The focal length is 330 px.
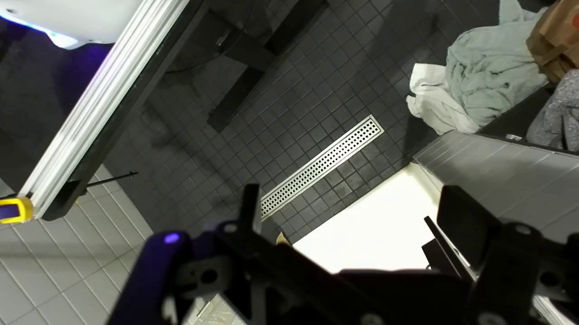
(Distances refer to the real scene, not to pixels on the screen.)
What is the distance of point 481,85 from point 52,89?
1018 millimetres

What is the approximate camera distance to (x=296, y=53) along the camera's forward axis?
1.150 m

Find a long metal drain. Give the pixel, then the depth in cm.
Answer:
(322, 166), 118.7 cm

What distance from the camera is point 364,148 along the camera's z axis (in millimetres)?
1145

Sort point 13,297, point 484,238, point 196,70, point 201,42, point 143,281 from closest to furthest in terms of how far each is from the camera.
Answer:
point 143,281, point 484,238, point 201,42, point 13,297, point 196,70

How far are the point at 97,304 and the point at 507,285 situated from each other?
1206 mm

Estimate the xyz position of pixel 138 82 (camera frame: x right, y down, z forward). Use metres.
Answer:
(-0.172, -0.091, 0.375)

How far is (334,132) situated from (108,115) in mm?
863

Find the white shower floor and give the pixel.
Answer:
(375, 230)

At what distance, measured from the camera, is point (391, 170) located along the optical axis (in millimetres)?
1136

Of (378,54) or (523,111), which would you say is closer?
(523,111)

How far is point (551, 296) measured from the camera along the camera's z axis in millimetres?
115

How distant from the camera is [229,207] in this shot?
1297mm

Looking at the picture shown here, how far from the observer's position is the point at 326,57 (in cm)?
112.8

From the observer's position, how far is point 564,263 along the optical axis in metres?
0.110

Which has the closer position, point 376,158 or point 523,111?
point 523,111

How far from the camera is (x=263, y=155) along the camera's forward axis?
4.049 ft

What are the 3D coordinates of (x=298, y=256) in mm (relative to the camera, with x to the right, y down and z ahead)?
(2, 26, 92)

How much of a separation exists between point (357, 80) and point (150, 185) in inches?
36.20
